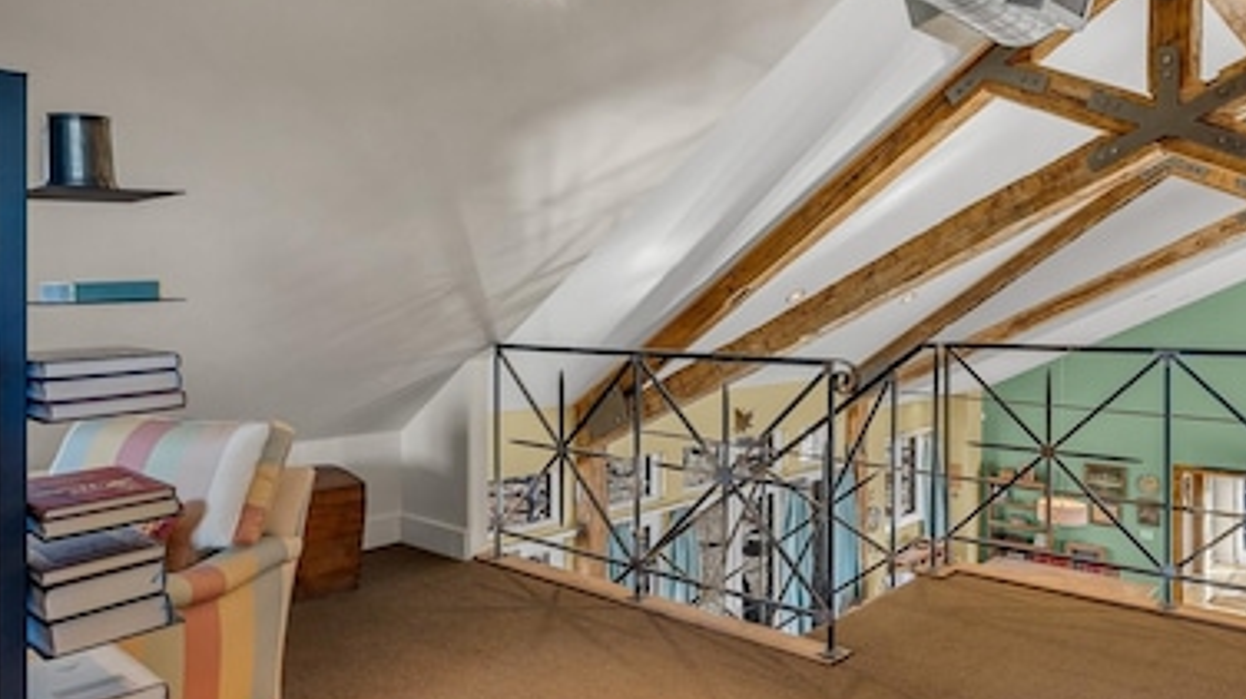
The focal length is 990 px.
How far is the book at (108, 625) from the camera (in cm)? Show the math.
Edges: (27, 639), (172, 615)
Physical size ≈ 21.3 cm
Size in pixels = √((172 - 27)² + (639 - 615)²) = 147 px
Depth = focal length × physical size / size in pixels = 990 × 21.3 / 147 = 143.4 cm
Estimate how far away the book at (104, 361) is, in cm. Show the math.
Edges: (26, 366), (179, 358)
Physical size ≈ 22.8 cm
Size in pixels = √((179 - 26)² + (366 - 358)²) = 153 px
Depth = focal length × physical size / size in pixels = 990 × 22.8 / 153 = 147.5 cm
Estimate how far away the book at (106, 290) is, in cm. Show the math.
Edges: (38, 294), (161, 290)
Physical size ≈ 18.5 cm
Size in pixels = √((161 - 38)² + (294 - 290)²) = 123 px
Depth = focal length × physical size / size in pixels = 990 × 18.5 / 123 = 148.9 cm
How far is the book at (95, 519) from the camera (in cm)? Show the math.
Edges: (29, 531), (179, 508)
Physical size ≈ 22.4 cm
Size in pixels = √((179 - 29)² + (531 - 508)²) = 152 px
Depth = focal length × physical size / size in pixels = 990 × 22.4 / 152 = 145.9 cm
